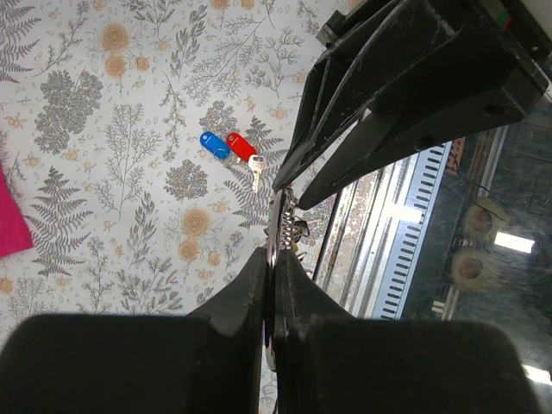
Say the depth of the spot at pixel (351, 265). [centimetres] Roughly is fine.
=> Approx. 47cm.
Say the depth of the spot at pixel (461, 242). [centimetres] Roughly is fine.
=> Approx. 48cm.
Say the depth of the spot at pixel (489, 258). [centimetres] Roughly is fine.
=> Approx. 48cm.
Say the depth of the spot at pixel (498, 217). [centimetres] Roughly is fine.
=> Approx. 48cm.
